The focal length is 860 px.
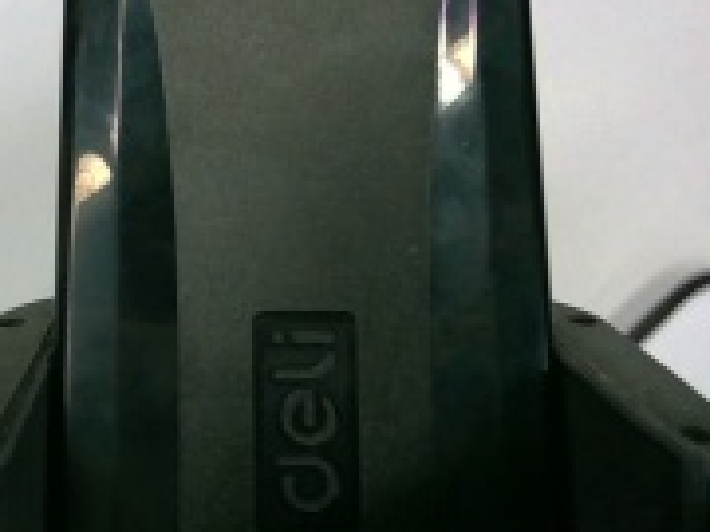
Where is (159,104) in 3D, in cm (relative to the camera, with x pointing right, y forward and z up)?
(-1.9, 8.0, 1.5)

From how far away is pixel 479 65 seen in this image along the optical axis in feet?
0.28

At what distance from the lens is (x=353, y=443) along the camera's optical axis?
7.6cm

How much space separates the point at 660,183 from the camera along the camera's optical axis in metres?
0.22

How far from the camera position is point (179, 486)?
0.07 meters

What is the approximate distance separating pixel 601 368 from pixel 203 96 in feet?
0.14

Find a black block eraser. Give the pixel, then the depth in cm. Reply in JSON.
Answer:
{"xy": [297, 277], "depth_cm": 7.8}

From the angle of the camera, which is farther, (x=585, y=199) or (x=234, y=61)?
(x=585, y=199)

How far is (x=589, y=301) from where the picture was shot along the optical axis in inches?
8.01

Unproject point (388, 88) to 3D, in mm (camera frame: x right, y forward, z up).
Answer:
(3, 83, 17)

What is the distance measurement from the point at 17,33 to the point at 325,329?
161 mm

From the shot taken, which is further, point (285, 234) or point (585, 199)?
point (585, 199)

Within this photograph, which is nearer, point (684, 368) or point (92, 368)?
point (92, 368)

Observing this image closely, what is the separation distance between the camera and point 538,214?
0.274 ft

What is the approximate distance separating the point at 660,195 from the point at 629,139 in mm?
16

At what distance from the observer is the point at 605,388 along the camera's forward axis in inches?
2.95

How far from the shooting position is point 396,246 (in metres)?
0.08

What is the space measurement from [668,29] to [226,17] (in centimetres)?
18.6
